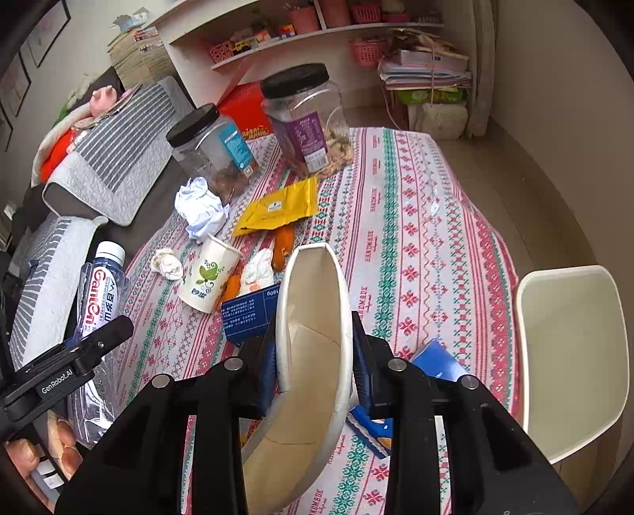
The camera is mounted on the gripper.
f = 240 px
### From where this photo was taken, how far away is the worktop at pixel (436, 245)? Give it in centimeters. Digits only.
25.5

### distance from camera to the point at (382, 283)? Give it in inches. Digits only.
9.8

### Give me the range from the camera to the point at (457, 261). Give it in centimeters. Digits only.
23.8

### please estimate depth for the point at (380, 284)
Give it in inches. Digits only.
9.7

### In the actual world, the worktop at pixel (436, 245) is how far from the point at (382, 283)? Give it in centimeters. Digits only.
7.9

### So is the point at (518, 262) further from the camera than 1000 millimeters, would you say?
No

